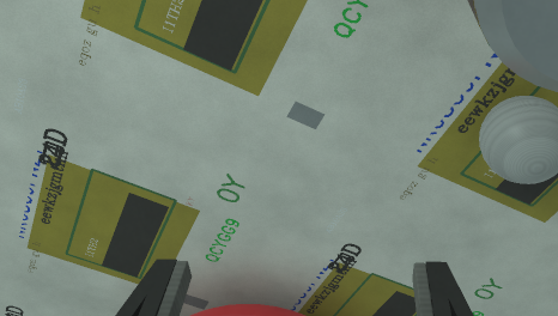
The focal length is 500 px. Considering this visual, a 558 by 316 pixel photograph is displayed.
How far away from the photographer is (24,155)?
1.021 ft

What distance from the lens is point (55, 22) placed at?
25.2 cm

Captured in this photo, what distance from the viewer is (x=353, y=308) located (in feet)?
1.208

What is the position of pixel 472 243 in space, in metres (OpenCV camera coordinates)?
(0.124, 0.055, 0.311)

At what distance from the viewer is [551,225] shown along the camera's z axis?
293mm

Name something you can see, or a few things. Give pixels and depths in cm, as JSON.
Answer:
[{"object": "ball", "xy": [526, 139], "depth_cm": 21.2}]

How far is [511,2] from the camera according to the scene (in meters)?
0.082

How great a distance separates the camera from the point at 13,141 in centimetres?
30.6

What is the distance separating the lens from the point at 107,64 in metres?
0.263

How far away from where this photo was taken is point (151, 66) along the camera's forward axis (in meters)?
0.260
